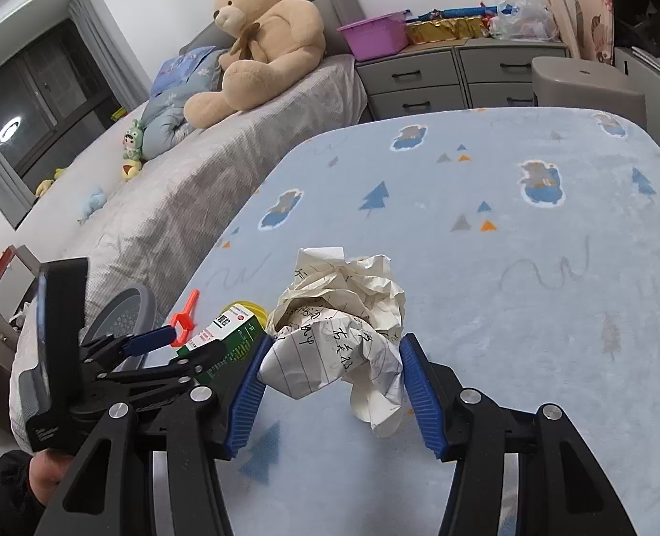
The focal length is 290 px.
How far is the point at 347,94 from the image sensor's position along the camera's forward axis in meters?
1.056

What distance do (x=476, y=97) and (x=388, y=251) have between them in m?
1.097

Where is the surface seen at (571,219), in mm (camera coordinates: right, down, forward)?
(228, -45, 203)

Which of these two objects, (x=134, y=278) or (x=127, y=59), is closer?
(x=134, y=278)

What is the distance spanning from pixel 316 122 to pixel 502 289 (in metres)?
0.944

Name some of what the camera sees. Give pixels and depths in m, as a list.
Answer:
- crumpled paper ball (340,322): 0.106 m

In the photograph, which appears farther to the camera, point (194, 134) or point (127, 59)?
point (127, 59)

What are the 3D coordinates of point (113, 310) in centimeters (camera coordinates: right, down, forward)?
(-42.7, 8.4, 45.6)

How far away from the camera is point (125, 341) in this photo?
0.691ft

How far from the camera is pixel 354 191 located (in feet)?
1.211

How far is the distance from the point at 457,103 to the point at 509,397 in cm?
123.5

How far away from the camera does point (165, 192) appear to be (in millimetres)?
623

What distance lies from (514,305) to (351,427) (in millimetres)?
149

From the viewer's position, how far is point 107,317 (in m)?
0.452

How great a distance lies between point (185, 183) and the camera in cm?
64.5

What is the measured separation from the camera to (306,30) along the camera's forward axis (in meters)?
0.878

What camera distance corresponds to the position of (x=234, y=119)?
0.904m

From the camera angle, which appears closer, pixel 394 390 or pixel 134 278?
pixel 394 390
